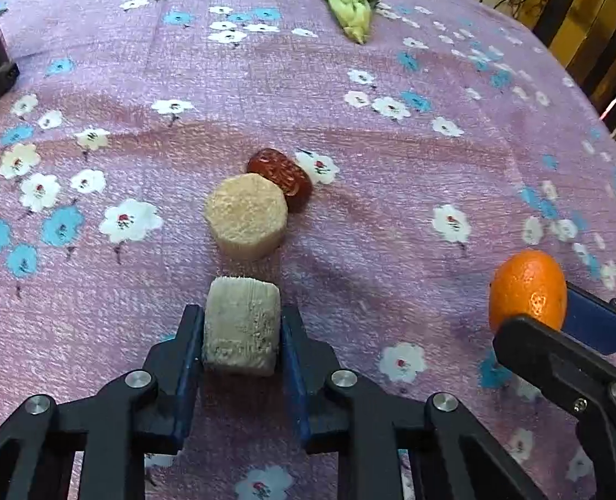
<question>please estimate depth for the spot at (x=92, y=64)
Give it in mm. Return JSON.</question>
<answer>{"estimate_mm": 173}</answer>
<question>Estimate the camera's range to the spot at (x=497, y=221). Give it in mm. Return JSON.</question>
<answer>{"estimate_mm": 184}</answer>
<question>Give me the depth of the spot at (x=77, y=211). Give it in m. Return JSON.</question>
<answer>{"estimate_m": 0.128}</answer>
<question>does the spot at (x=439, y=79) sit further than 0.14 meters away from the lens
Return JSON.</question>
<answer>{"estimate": true}</answer>
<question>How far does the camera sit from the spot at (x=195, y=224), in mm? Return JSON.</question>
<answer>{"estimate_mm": 141}</answer>
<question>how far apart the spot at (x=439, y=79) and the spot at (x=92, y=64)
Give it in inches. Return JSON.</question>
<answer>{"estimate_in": 10.7}</answer>
